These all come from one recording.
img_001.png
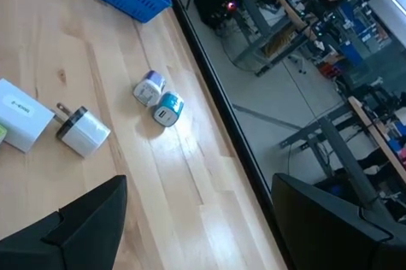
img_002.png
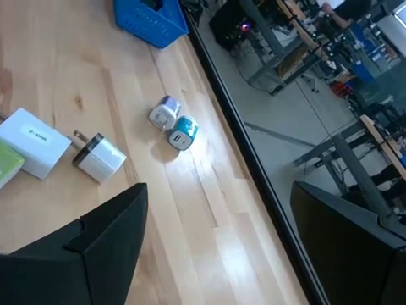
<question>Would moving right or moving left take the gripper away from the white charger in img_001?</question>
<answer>right</answer>
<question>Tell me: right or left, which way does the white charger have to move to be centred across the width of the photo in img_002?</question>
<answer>right</answer>
